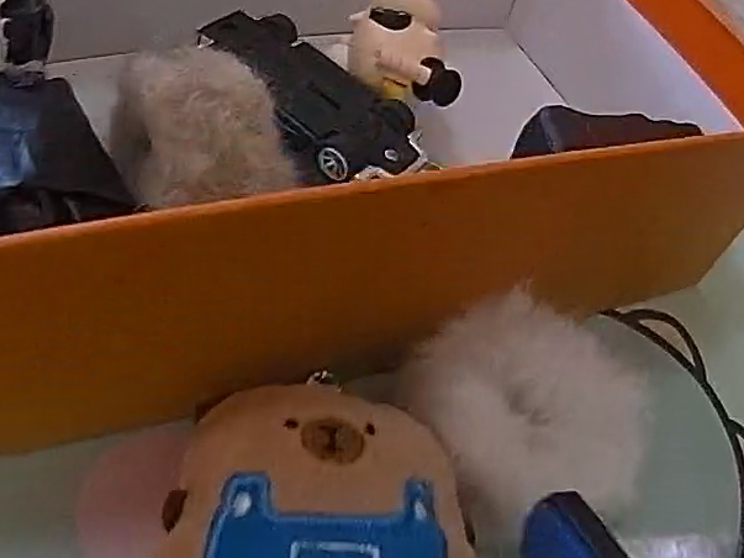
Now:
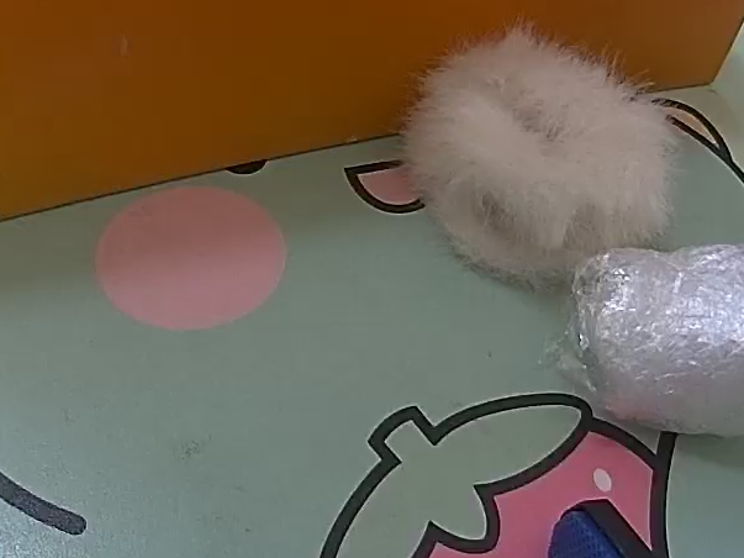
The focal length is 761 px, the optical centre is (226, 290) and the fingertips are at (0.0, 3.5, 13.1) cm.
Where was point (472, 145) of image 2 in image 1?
[459, 434]
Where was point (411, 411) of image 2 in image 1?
out of view
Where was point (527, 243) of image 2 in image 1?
[501, 526]
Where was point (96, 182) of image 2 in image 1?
[77, 431]
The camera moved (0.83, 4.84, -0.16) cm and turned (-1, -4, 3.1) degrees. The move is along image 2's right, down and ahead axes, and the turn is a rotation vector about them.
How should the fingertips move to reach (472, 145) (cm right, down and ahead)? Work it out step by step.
Same point in image 1: (459, 434)
Lens distortion: small
With the camera's turn undone = (459, 434) rotated by (1, 4, -3.1) degrees = (525, 409)
Parallax in y = 409 − 145 = 264 px
Pixels from centre = 409 − 290 = 119 px
Depth = (focal length × move down − pixels from centre × move ahead) ÷ parallax = (761 × 4.84 − 119 × (-0.16)) ÷ 264 = (3683.24 − (-19.04)) ÷ 264 = 3702.28 ÷ 264 = 14.0 cm
Right of the camera ≈ 4.8 cm
Down from the camera ≈ -2.8 cm
From the fingertips = (right, down, depth) − fingertips = (4.8, -2.8, 14.0) − (0.0, 3.5, 13.1) = (4.8, -6.3, 0.9) cm
Would the fingertips close on that exact spot? no
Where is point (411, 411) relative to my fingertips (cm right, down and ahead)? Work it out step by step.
Same point in image 1: out of view, so can't triangulate
Depth by eye ≈ 12.7 cm
Right of the camera = (x − centre x) × depth ÷ focal length = (411 − 226) × 12.7 ÷ 761 = 3.1 cm
Down from the camera = (y − centre y) × depth ÷ focal length = (411 − 290) × 12.7 ÷ 761 = 2.0 cm
From the fingertips = (right, down, depth) − fingertips = (3.1, 2.0, 12.7) − (0.0, 3.5, 13.1) = (3.1, -1.5, -0.4) cm
Would the fingertips close on that exact spot? maybe
